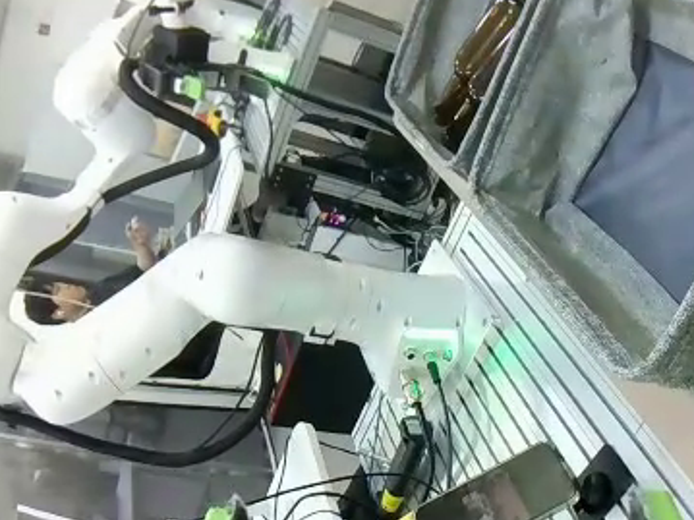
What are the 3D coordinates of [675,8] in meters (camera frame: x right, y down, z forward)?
(0.241, -0.196, 0.467)

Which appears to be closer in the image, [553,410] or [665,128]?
[665,128]

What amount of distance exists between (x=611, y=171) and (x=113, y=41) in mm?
677

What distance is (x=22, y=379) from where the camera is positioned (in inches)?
32.22

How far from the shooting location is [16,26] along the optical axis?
4.67m

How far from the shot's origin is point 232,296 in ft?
2.87

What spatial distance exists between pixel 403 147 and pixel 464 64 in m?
1.84

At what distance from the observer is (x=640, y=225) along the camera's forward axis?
0.52m

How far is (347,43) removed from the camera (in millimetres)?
2705

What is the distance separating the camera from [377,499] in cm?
107.4

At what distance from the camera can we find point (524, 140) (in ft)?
1.95

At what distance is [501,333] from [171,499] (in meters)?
3.01

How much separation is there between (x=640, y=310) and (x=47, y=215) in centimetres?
75.6

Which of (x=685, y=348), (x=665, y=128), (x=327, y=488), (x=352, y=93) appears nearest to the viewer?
(x=685, y=348)

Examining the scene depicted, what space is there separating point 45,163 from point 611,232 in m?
5.71

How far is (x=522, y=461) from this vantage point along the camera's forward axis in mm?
671

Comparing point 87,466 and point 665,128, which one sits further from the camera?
point 87,466

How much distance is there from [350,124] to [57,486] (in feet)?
7.56

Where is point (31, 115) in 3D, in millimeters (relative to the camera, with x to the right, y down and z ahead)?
(-2537, -1195, 5203)

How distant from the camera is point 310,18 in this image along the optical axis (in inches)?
86.76

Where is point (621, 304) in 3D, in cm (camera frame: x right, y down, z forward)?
(20.4, 3.1, 49.5)

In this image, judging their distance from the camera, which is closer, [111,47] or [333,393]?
[111,47]

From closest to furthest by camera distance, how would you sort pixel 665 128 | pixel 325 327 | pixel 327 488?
pixel 665 128 < pixel 325 327 < pixel 327 488
